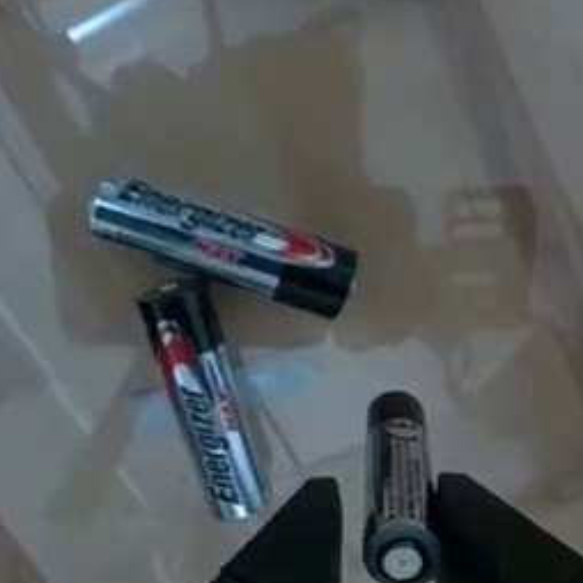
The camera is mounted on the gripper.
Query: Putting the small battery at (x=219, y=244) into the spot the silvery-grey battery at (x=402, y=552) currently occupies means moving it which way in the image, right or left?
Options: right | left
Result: right
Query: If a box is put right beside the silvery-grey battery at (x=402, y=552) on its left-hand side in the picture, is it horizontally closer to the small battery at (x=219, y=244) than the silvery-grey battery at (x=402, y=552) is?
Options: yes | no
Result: yes
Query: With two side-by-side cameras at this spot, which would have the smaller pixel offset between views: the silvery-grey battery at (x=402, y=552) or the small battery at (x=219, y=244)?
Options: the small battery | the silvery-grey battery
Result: the small battery
